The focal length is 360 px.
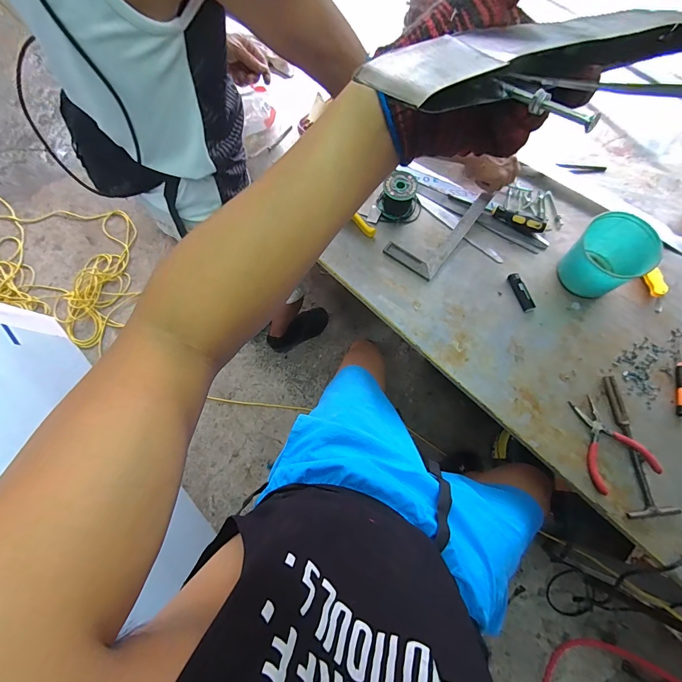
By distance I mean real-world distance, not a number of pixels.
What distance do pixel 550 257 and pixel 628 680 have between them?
144.2 cm

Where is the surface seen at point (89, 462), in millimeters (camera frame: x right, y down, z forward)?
(-123, 60, 176)

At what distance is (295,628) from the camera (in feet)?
0.800

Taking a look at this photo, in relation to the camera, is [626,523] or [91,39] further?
[626,523]

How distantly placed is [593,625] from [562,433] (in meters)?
1.096

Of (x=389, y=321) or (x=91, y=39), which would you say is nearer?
(x=91, y=39)

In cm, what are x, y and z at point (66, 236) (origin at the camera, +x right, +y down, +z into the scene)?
(-125.5, -47.7, 164.5)

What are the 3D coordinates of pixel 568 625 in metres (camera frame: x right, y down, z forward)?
(0.773, 0.966, 1.222)

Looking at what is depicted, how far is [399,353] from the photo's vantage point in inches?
56.16

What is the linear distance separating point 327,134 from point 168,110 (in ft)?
1.300

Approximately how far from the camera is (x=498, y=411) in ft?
2.083

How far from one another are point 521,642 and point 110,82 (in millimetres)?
1720

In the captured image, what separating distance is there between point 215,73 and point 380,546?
2.074ft

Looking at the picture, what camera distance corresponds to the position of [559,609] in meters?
1.153

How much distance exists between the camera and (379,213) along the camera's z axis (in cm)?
76.4

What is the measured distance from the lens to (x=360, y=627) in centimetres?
28.9

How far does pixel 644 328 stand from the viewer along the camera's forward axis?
26.67 inches

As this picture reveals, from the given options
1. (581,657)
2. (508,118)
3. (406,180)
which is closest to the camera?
(508,118)

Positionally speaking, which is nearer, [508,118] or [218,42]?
[508,118]

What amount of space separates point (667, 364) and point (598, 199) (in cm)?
36.2

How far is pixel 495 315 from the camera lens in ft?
2.263

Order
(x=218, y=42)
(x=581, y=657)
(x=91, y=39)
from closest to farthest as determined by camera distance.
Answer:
(x=91, y=39), (x=218, y=42), (x=581, y=657)

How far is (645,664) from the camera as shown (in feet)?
3.777
